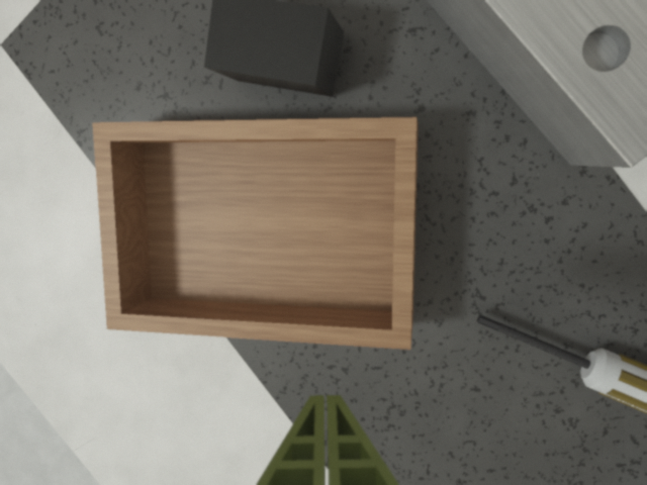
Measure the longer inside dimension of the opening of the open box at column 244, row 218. 13.1 centimetres
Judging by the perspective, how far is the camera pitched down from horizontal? 76°
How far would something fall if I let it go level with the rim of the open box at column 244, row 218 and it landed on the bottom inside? 3.0 centimetres
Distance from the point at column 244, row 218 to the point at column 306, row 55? 8.9 centimetres
